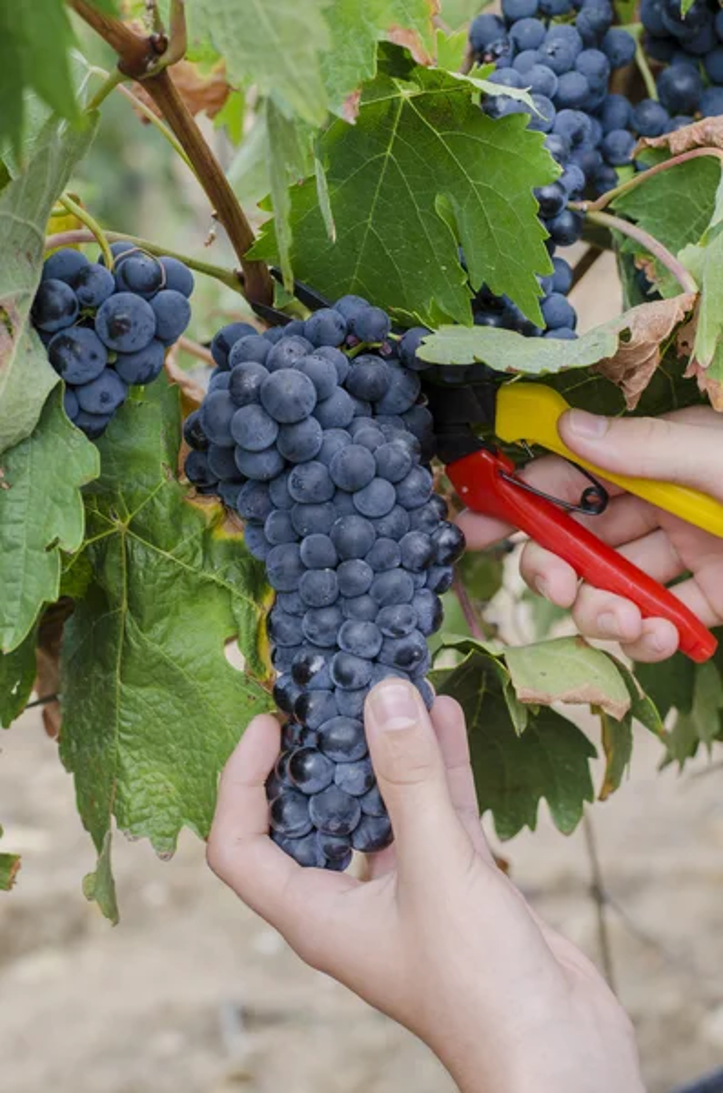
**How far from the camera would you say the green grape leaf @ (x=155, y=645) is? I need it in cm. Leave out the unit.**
60.9

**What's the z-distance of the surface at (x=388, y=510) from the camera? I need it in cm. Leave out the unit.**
55.9

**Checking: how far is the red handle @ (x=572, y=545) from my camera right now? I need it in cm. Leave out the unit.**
64.5

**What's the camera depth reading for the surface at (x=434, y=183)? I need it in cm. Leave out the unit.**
60.4

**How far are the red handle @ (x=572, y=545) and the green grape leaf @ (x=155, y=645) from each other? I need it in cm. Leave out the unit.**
14.7

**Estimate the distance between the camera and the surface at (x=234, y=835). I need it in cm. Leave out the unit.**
58.3

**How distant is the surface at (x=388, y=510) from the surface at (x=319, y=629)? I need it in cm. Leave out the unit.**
4.1

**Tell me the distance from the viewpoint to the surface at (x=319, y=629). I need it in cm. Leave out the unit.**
55.7

